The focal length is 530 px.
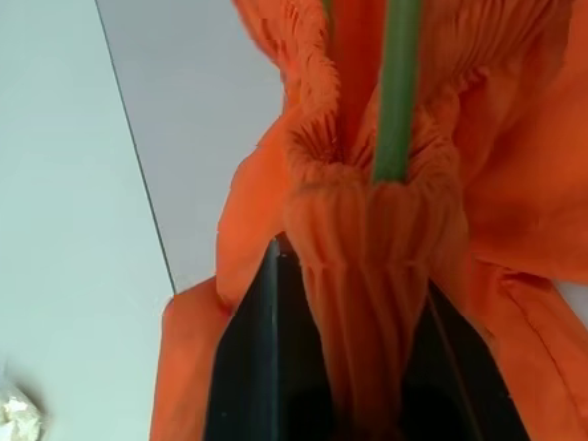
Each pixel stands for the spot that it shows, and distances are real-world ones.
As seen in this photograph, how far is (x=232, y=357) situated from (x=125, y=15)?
376mm

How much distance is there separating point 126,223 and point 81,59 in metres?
0.144

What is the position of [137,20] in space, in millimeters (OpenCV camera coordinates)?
(-114, -145, 370)

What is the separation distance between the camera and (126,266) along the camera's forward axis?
0.342 metres

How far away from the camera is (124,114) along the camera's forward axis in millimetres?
363

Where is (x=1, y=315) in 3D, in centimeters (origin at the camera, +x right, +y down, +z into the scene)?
(-22.7, 7.4, 39.7)

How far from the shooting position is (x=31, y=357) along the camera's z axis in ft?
1.227

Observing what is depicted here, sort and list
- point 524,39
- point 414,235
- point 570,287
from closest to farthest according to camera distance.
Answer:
point 414,235
point 524,39
point 570,287

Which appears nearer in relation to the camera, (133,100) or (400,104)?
(400,104)

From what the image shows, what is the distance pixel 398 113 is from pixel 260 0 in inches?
1.84

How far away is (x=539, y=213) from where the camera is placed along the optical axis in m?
0.208

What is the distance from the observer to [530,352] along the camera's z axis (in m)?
0.198

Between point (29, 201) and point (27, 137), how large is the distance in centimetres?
5.5

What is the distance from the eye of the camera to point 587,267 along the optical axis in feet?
0.670

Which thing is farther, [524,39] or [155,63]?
[155,63]

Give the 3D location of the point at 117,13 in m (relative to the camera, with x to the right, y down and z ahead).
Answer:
(-0.132, -0.155, 0.382)

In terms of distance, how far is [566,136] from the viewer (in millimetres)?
209

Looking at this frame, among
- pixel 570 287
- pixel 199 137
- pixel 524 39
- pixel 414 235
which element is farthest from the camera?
pixel 199 137

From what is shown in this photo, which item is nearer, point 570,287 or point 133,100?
point 570,287

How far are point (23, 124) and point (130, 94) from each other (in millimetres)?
121

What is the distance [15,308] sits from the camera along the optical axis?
390 mm

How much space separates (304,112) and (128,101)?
317 millimetres

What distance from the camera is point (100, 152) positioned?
370mm
